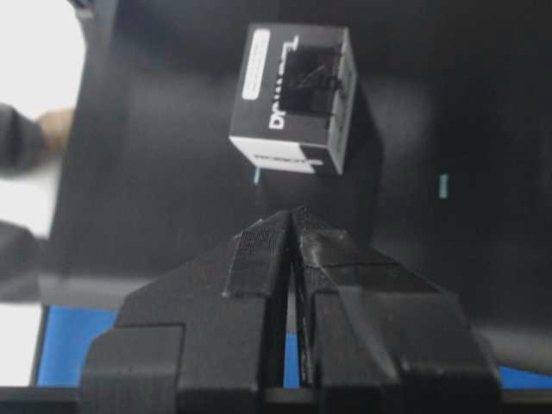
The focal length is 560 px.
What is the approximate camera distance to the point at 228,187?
316 millimetres

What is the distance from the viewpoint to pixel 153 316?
83 mm

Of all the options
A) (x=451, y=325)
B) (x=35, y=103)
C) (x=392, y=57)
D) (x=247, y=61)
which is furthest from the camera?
(x=35, y=103)

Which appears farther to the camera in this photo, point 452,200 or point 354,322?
point 452,200

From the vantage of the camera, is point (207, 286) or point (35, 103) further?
point (35, 103)

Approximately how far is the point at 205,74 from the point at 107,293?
141mm

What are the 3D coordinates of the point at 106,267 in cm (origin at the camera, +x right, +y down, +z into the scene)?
(-9.5, 3.0, 32.3)

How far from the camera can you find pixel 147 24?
1.154 ft

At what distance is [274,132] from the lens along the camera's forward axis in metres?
0.258

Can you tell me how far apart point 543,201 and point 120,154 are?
0.771 feet

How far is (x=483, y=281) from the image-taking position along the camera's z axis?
278 millimetres

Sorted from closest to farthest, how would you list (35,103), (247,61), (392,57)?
(247,61)
(392,57)
(35,103)

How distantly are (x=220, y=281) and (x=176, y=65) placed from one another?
268mm

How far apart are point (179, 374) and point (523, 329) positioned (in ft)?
0.776

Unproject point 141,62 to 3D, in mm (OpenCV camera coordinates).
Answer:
(-81, -94, 346)

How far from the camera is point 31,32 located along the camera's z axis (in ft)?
1.291

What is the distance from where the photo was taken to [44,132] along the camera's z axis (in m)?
0.378

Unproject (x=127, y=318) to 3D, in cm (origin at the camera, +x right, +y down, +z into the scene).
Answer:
(-2.1, 1.5, 8.2)

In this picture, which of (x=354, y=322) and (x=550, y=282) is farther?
(x=550, y=282)

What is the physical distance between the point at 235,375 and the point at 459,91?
0.866 ft

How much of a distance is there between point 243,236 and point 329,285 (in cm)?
3.5

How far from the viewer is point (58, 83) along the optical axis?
15.12 inches

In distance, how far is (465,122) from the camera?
29.7 cm
